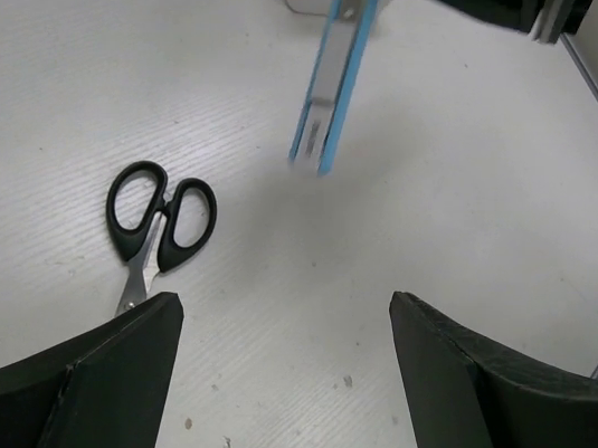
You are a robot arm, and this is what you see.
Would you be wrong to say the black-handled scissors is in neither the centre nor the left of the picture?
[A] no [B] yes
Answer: [B]
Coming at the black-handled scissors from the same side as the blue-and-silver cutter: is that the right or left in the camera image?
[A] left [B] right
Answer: [B]
